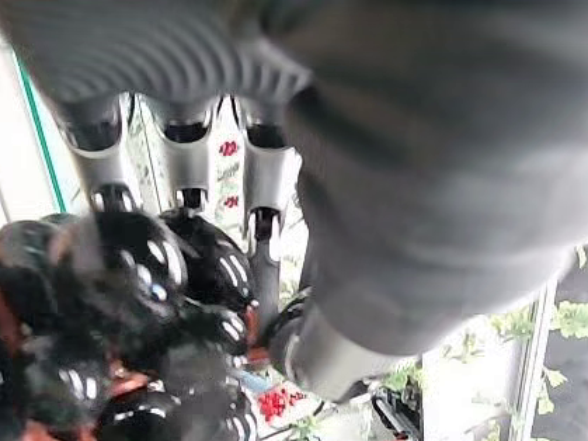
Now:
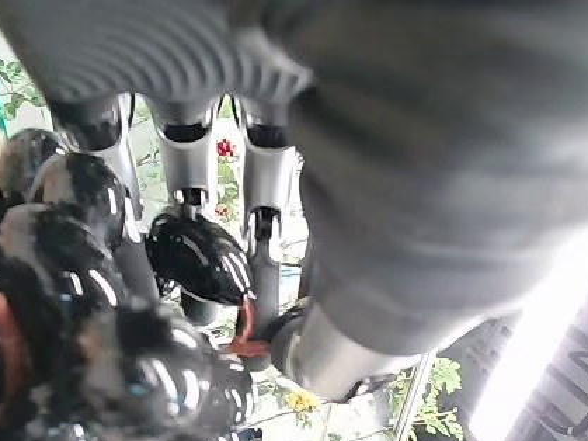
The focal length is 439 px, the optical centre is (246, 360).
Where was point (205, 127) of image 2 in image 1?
on the gripper
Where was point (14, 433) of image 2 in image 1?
moved
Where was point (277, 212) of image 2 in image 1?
on the gripper
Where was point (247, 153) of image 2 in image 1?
on the gripper
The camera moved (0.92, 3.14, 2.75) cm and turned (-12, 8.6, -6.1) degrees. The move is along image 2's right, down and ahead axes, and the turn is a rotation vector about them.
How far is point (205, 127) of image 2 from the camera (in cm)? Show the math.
Match in image 1: it moves with the camera, so can't triangulate
Depth ≈ 14.4 cm
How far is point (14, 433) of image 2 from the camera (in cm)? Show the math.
Match in image 1: it moved, so can't triangulate
Depth ≈ 8.3 cm
